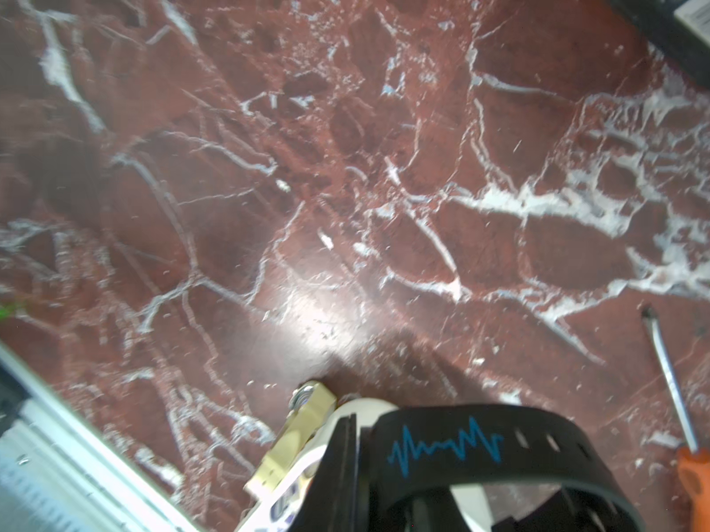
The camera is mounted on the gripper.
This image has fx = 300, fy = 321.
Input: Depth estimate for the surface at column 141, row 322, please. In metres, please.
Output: 0.280 m
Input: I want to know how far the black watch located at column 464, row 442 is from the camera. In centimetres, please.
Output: 6.4 cm
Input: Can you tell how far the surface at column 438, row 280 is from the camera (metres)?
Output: 0.215 m
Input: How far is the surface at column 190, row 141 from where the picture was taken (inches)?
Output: 9.3 in
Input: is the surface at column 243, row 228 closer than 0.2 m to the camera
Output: no
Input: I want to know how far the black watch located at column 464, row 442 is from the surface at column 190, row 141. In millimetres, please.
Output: 260 mm
